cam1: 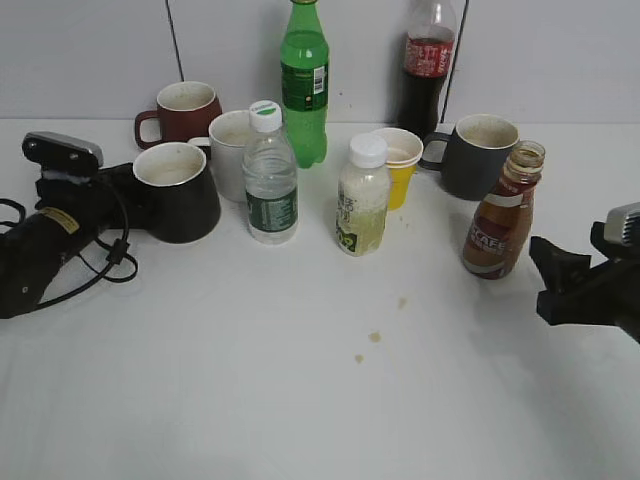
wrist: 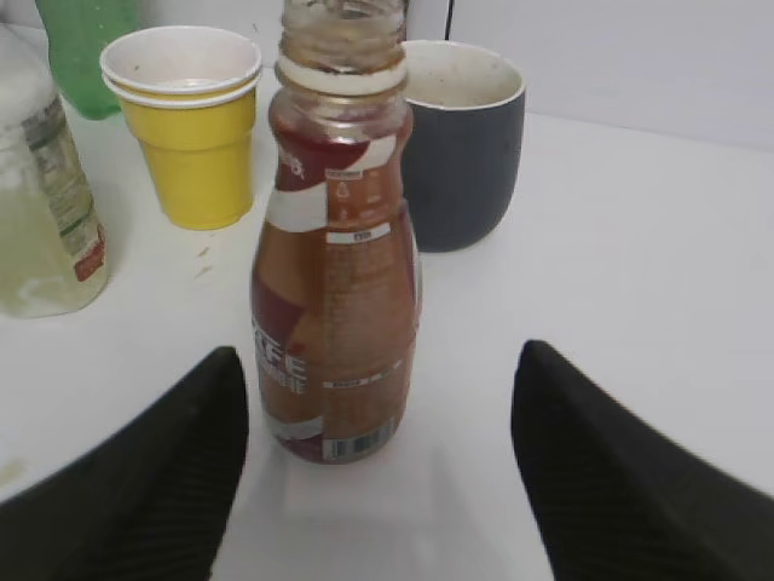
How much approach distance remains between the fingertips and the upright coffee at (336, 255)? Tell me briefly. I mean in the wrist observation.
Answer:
Around 4 centimeters forward.
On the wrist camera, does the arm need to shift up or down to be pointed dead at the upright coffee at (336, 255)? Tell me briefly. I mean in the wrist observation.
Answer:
It has to go up to point at the upright coffee at (336, 255).
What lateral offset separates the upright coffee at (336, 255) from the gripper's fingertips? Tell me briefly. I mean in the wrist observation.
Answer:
1 centimeter to the left, more or less.
